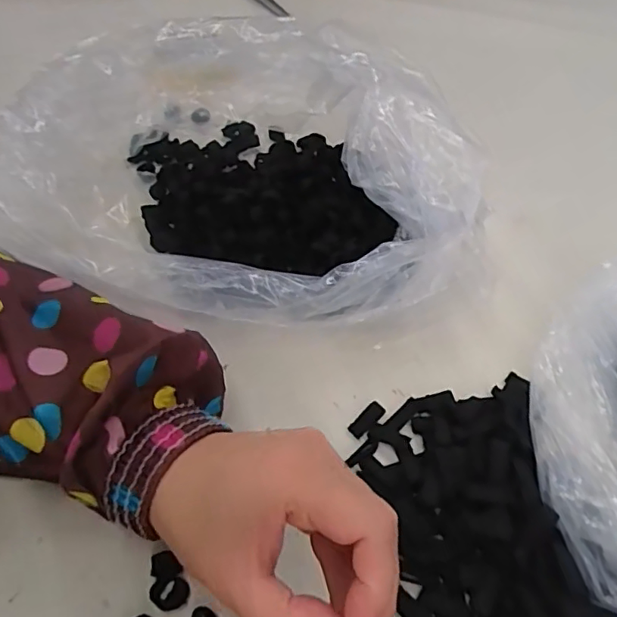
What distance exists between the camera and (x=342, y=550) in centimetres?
24.1

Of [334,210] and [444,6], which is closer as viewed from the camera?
[334,210]

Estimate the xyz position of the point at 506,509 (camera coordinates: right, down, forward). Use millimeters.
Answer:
(103, 104, 280)

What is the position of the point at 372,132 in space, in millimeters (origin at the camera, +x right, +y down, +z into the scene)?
(43, -118, 351)

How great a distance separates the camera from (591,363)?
0.325m

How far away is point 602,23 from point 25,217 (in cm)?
70.1

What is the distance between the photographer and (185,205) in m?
0.406

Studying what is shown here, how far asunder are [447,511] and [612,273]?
182 mm

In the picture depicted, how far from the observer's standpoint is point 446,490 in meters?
0.292

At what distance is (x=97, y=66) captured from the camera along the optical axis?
418mm

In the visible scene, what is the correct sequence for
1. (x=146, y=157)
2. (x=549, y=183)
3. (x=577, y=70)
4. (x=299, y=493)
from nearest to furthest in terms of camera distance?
(x=299, y=493) → (x=146, y=157) → (x=549, y=183) → (x=577, y=70)

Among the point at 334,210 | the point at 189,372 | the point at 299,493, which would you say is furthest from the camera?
the point at 334,210

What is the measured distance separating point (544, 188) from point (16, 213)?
0.472 meters

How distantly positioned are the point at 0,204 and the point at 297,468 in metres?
0.298

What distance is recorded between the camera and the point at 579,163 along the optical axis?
1.788ft

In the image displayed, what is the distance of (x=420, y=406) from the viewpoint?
34.3 cm

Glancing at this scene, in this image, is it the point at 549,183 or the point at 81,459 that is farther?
the point at 549,183

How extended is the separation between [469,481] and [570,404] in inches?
3.40

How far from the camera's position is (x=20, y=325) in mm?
278

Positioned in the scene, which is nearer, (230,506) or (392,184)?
(230,506)

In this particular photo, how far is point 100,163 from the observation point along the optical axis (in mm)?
446

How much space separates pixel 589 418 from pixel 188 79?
16.02 inches

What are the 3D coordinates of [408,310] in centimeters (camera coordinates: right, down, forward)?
(6.3, 0.1, 33.7)
